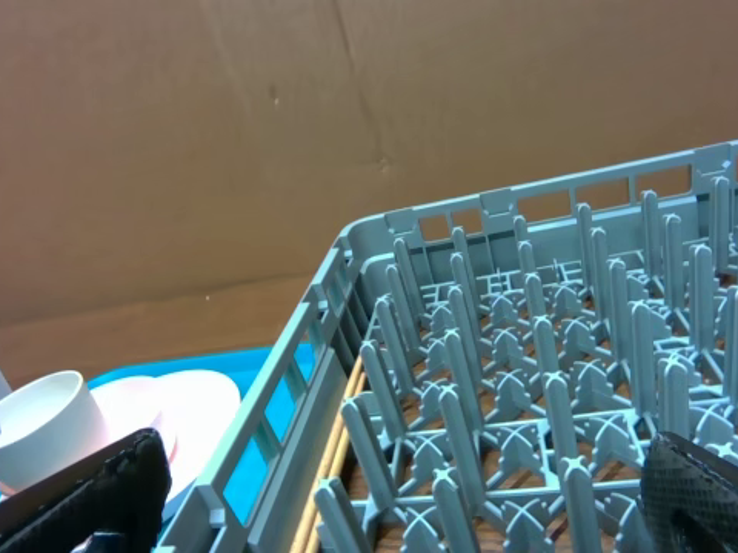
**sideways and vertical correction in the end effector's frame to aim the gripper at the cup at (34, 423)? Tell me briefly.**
Shift 23.9 cm left and 14.9 cm down.

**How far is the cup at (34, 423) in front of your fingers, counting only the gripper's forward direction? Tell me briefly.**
Approximately 17.7 cm.

